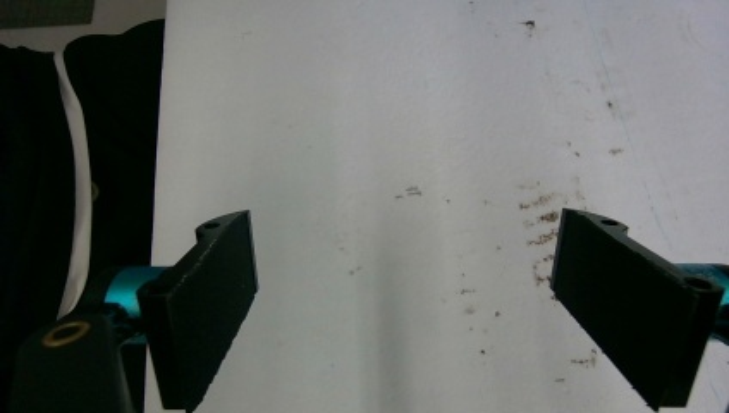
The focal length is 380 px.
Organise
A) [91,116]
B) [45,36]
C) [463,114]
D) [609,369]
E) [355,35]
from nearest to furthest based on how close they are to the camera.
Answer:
[609,369]
[463,114]
[355,35]
[91,116]
[45,36]

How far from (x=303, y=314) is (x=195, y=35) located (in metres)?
0.212

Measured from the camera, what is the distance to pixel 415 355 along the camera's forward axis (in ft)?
0.663

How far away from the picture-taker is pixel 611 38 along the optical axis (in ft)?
0.812

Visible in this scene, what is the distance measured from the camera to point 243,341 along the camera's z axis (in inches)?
8.23

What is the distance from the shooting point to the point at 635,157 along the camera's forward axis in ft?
0.737

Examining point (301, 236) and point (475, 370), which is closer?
point (475, 370)

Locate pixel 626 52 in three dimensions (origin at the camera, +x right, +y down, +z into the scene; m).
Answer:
(0.173, -0.101, 0.244)

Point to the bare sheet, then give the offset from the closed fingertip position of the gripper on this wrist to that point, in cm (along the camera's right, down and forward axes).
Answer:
(361, 172), offset (-1.0, -2.7, 12.0)

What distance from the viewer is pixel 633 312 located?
0.074 metres

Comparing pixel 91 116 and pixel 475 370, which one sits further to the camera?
pixel 91 116

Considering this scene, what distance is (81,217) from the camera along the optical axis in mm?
318

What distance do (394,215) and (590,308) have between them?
142 mm

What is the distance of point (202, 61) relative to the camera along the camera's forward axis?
0.262 meters

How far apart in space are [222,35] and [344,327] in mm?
219

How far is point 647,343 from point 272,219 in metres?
0.192

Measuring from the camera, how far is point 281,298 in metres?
0.214

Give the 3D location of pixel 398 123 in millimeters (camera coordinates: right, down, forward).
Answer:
(22, -53, 240)
